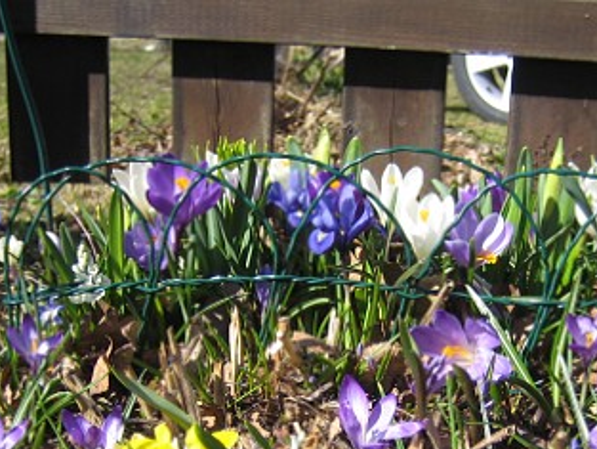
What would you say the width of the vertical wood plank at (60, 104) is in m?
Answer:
0.08 m.
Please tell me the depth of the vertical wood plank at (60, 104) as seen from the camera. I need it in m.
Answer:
1.47 m.
